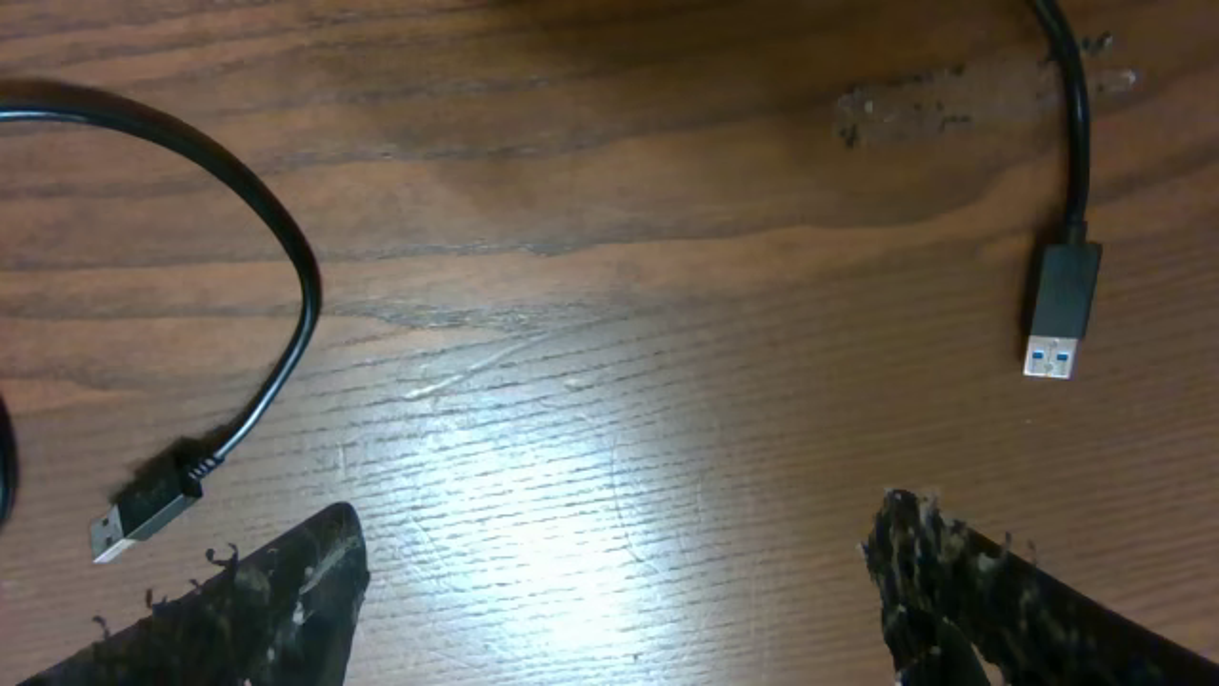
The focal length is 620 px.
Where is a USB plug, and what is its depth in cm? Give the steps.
Pixel: (1073, 258)
Edges: (1046, 375), (1074, 245)
Size in pixels = √((1074 − 1046)² + (375 − 245)²) = 133 px
Actual size ≈ 3.8 cm
Distance = focal length × actual size ÷ size in pixels = 620 × 3.8 ÷ 133 = 17.7 cm
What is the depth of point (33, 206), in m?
0.155
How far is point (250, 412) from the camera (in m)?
0.173
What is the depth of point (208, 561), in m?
0.188
